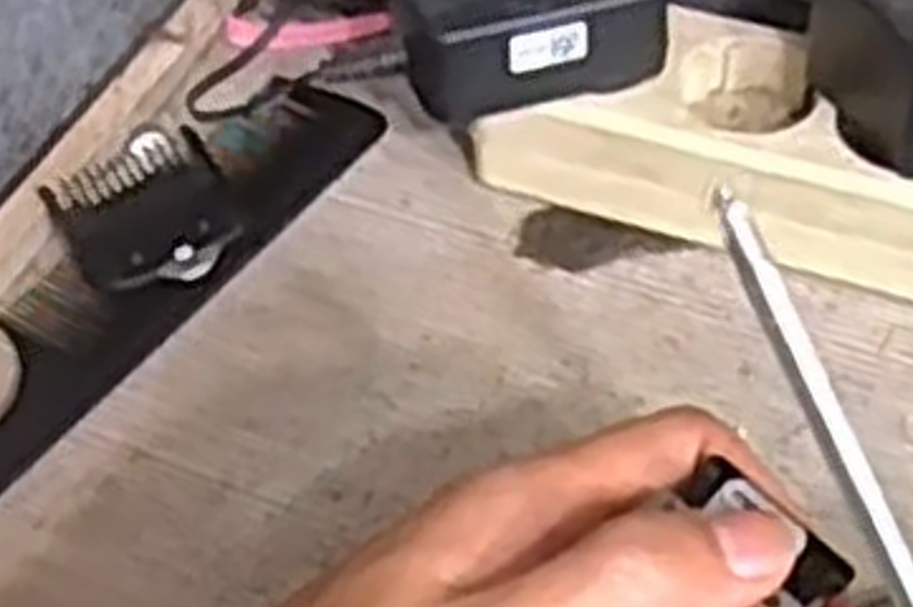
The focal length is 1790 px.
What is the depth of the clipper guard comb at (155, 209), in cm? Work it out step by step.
Endpoints: (73, 262), (224, 174)
Real span ≈ 5.1 cm
Span in the image = √((224 - 73)² + (262 - 174)²) = 175 px
Distance = focal length × real span / span in the image = 1790 × 5.1 / 175 = 52.2 cm
